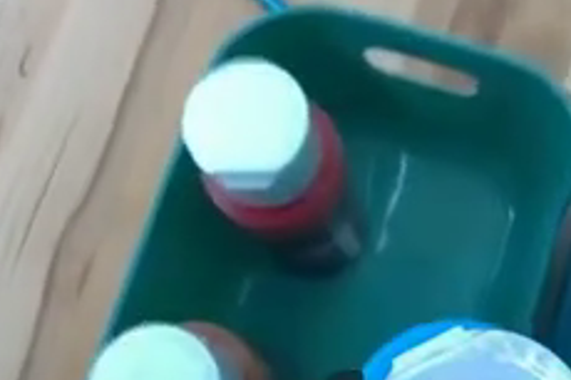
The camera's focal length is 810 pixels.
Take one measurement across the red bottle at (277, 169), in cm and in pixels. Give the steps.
True size ≈ 3.3 cm
Opposite edges: (226, 217), (330, 121)
Apparent size = √((330 - 226)² + (217 - 121)²) = 142 px
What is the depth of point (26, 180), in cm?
27.3
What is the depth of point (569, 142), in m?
0.212
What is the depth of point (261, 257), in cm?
25.9
